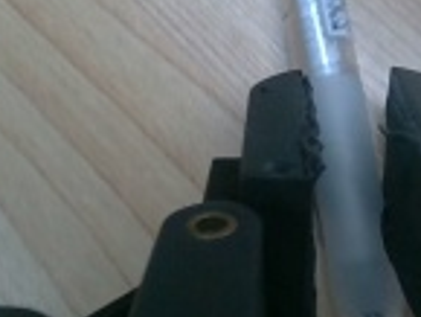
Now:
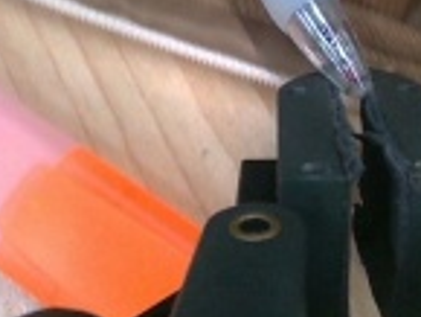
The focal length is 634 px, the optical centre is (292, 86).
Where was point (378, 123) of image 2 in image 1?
on the gripper
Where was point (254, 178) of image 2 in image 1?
on the gripper
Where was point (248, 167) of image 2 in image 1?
on the gripper
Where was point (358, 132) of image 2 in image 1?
on the gripper
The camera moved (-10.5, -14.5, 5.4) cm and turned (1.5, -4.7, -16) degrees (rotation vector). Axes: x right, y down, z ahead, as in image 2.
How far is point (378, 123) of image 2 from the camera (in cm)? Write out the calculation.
In image 1: it moves with the camera, so can't triangulate
Estimated depth ≈ 8.3 cm
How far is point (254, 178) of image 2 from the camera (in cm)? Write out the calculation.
In image 1: it moves with the camera, so can't triangulate
Estimated depth ≈ 8.4 cm
